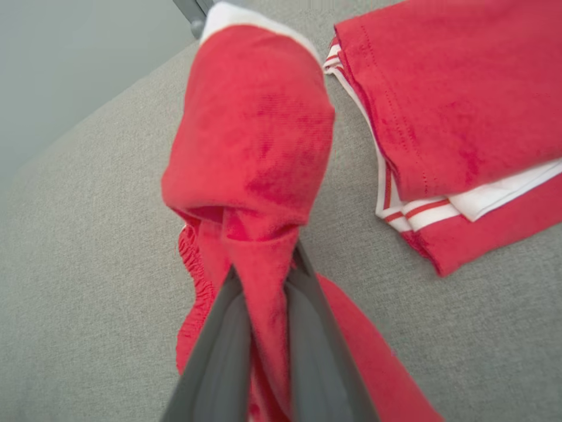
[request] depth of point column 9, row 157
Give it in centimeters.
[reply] about 86.0 centimeters
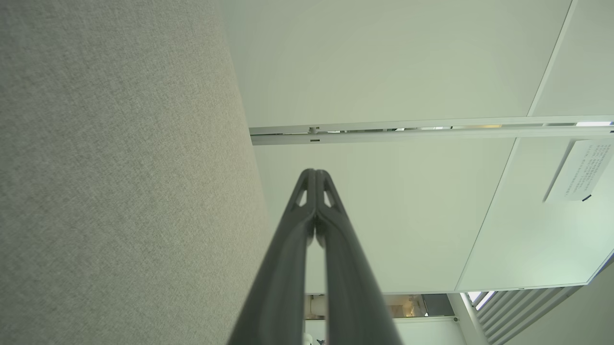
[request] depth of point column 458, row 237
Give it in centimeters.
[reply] about 107.6 centimeters
